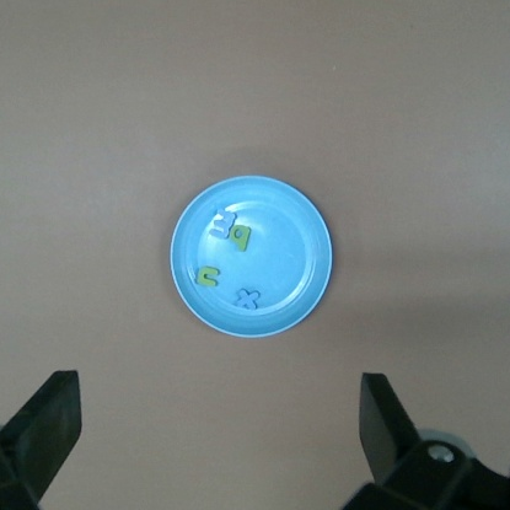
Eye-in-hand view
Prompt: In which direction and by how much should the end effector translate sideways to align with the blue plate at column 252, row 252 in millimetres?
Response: right by 13

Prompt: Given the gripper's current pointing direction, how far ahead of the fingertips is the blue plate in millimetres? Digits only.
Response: 446

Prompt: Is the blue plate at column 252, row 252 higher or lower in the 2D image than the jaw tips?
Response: higher

